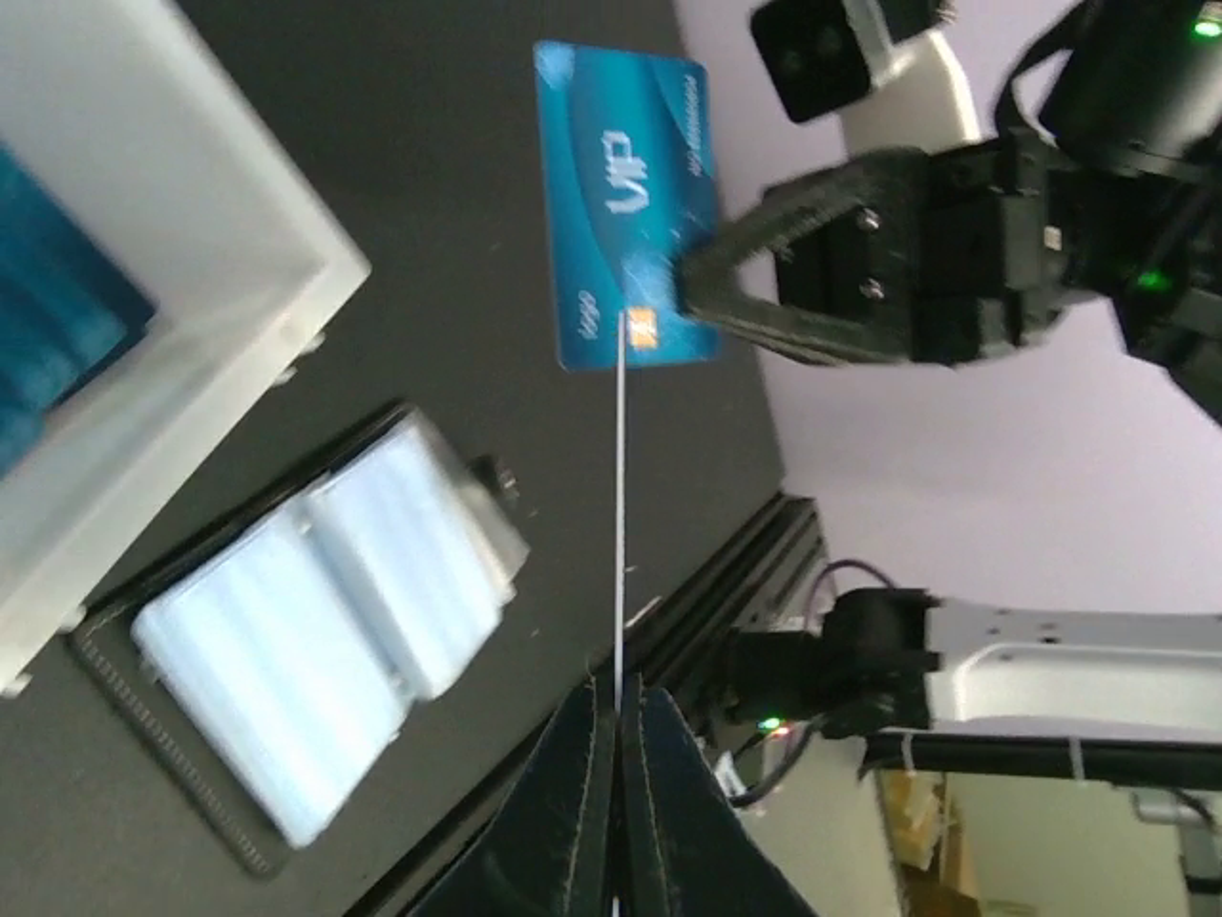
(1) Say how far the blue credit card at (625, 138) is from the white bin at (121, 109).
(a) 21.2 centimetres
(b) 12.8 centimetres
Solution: b
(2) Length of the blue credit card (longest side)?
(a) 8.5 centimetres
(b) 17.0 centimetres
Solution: a
